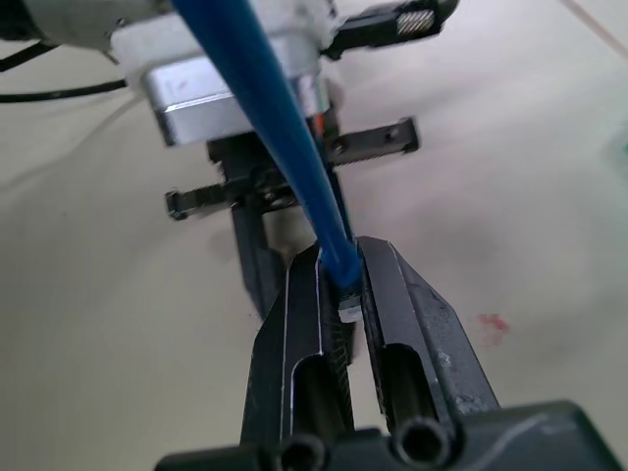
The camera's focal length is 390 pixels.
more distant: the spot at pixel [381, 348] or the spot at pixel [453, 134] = The spot at pixel [453, 134]
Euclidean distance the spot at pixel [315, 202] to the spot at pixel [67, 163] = 21.2 centimeters
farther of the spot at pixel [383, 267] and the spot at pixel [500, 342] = The spot at pixel [500, 342]
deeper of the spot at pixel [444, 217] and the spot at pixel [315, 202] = The spot at pixel [444, 217]
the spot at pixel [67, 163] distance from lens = 21.9 centimeters
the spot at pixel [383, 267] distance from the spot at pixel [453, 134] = 14.8 centimeters
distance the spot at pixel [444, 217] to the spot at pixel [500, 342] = 6.0 centimeters
